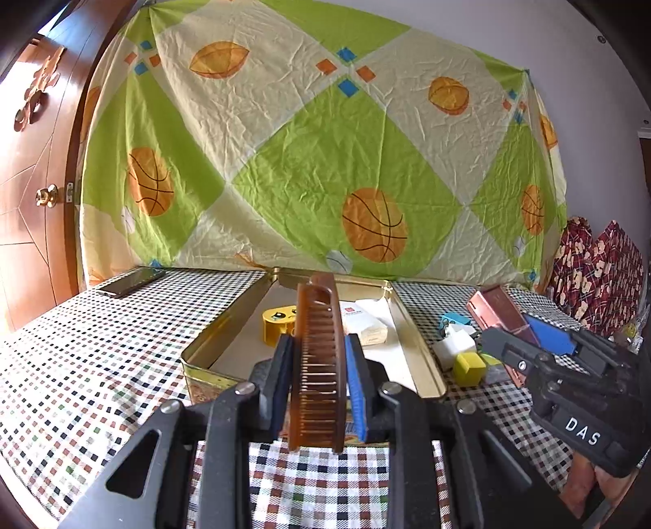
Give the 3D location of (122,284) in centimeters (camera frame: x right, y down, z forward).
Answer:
(-38.0, 1.3, 37.5)

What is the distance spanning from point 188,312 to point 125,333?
106 mm

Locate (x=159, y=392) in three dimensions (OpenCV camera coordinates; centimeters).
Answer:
(-14.1, 10.1, 17.2)

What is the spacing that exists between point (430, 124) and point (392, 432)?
0.615 m

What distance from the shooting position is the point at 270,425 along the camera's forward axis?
0.067 metres

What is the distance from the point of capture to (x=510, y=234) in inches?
21.71

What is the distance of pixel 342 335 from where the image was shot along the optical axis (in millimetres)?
120

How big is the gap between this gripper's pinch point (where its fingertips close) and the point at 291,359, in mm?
27

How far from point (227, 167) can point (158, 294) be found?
0.288 metres

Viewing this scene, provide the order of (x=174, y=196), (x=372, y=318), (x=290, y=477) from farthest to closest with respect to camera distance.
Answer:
(x=174, y=196), (x=372, y=318), (x=290, y=477)

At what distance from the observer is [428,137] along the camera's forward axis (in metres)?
0.467

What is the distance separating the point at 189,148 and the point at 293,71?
28.2 cm

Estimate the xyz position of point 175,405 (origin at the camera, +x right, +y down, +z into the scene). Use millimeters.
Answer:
(-47, 42, 65)

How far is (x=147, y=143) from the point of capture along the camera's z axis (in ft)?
1.309

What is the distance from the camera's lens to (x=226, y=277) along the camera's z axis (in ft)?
1.655

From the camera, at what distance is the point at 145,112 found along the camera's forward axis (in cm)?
37.2

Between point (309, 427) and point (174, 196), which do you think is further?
point (174, 196)

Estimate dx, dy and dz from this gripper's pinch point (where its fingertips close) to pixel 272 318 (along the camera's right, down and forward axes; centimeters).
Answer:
(-4.9, 0.9, 13.5)

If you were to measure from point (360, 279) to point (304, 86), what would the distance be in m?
0.420

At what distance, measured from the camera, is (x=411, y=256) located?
545 millimetres

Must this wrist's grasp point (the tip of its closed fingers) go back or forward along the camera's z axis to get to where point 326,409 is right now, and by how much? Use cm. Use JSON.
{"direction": "back", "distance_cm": 3.3}

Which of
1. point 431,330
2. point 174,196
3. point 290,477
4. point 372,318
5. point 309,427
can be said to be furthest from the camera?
point 174,196

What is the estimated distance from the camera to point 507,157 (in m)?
0.490

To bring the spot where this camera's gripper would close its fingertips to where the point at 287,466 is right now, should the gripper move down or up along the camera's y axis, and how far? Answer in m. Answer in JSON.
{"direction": "down", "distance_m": 0.089}

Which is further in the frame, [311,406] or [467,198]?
[467,198]

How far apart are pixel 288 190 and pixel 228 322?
323mm

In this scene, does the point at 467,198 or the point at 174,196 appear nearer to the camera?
the point at 174,196
